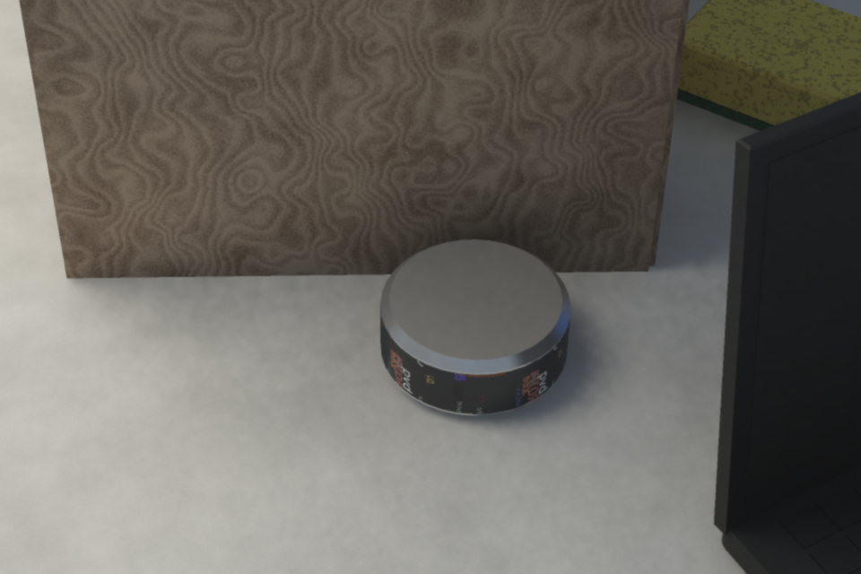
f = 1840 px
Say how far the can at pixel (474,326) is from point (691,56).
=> 235 millimeters or so.
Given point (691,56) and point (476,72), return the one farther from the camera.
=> The more distant is point (691,56).
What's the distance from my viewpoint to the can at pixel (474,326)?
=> It's about 806 millimeters away.
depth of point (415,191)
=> Looks like 845 millimeters.
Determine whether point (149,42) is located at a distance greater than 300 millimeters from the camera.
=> yes
